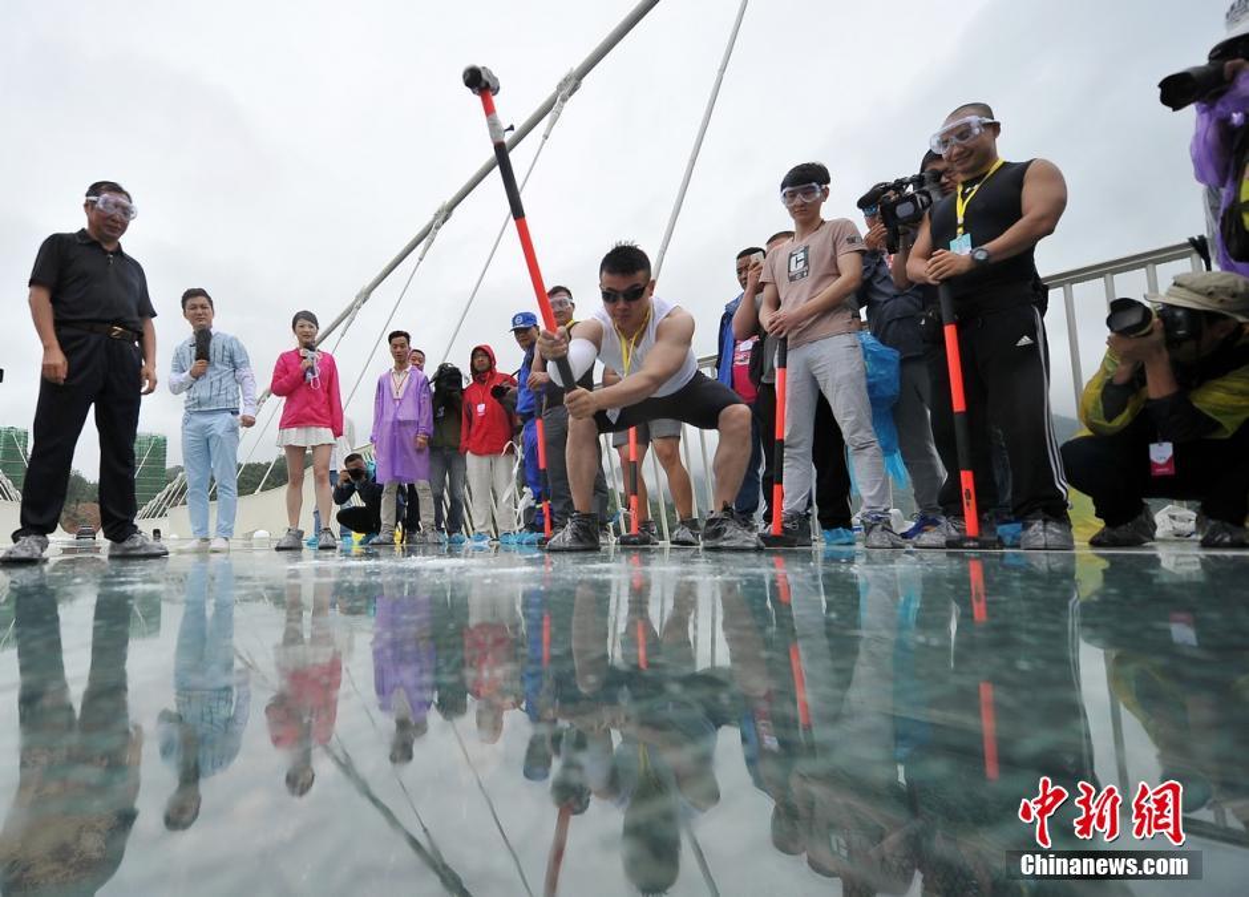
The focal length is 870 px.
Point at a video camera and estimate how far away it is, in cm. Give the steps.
Pixel: (1146, 315)
Endpoints: (1107, 315), (1200, 326)
Size in pixels = √((1200 - 1107)² + (326 - 315)²) = 94 px
Real size ≈ 29.5 cm
Distance from the camera = focal length · real size / size in pixels = 870 · 29.5 / 94 = 273.0 cm
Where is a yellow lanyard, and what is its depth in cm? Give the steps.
Pixel: (967, 199)
Endpoints: (954, 235), (998, 160)
Size in pixels = √((998 - 954)² + (235 - 160)²) = 87 px
Real size ≈ 34.6 cm
Distance from the camera = focal length · real size / size in pixels = 870 · 34.6 / 87 = 346.0 cm
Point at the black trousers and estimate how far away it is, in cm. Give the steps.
Pixel: (1003, 409)
Endpoints: (990, 314), (1017, 518)
Size in pixels = √((1017 - 990)² + (518 - 314)²) = 206 px
Real size ≈ 76.1 cm
Distance from the camera = focal length · real size / size in pixels = 870 · 76.1 / 206 = 321.4 cm
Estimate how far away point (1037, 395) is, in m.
3.125
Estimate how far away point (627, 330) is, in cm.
394.8
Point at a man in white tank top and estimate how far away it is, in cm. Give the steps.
Pixel: (645, 395)
Endpoints: (605, 257), (703, 546)
Size in pixels = √((703 - 605)² + (546 - 257)²) = 305 px
Real size ≈ 136.8 cm
Distance from the camera = focal length · real size / size in pixels = 870 · 136.8 / 305 = 390.2 cm
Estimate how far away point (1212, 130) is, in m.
2.605
